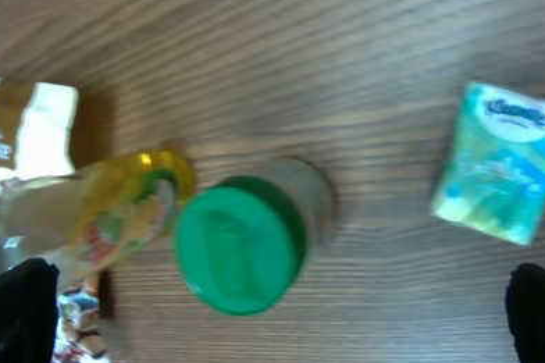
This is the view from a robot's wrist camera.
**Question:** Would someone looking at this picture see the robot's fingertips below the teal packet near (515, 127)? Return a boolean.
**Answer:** True.

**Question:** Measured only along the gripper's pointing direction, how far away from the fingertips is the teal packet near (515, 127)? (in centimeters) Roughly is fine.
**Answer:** It's 13 cm.

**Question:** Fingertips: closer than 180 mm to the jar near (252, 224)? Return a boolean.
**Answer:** True

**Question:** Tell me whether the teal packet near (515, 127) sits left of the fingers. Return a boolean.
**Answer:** False

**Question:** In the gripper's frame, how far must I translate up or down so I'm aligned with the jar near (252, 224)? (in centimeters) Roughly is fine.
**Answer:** Shift 6 cm down.

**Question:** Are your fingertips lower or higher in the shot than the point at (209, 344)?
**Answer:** The fingertips are higher in the shot.

